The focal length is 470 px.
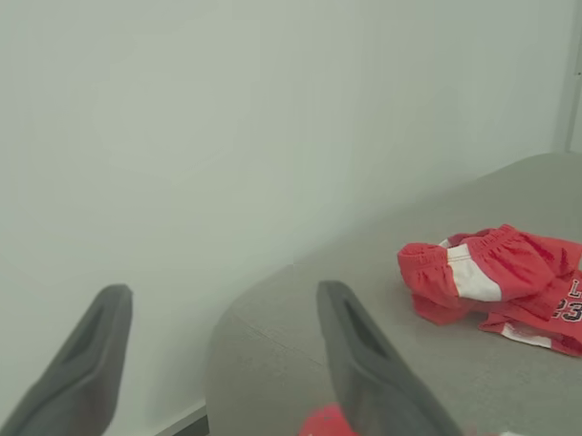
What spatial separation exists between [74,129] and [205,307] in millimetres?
361

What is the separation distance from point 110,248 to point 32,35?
272 millimetres

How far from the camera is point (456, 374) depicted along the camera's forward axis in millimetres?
429

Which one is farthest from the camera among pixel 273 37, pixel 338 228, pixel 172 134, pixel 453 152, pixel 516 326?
pixel 453 152

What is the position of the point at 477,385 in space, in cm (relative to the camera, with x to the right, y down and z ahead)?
(16.3, 14.7, 41.4)

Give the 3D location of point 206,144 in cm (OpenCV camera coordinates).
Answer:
(-12.2, -10.8, 68.7)

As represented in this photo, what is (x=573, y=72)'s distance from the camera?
1.461m

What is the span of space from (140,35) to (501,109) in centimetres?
108.7

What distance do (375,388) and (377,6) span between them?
2.995 ft

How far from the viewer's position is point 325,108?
85.2 centimetres

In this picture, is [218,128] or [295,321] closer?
[295,321]

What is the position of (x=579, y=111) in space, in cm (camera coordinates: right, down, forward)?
(83.1, -30.6, 146.3)

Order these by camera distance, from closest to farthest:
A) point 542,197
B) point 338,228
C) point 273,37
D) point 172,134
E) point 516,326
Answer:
1. point 516,326
2. point 172,134
3. point 273,37
4. point 542,197
5. point 338,228

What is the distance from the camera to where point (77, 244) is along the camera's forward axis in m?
0.576

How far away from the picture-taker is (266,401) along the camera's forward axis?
1.705 feet

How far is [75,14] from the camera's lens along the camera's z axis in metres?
0.517

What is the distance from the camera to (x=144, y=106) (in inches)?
23.75

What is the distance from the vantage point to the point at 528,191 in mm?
892

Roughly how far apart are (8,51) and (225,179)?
0.342m

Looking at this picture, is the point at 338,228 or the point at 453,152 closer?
the point at 338,228

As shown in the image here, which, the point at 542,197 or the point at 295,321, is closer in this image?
the point at 295,321

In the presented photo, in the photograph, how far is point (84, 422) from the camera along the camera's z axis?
71mm

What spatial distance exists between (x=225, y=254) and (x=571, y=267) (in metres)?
0.474
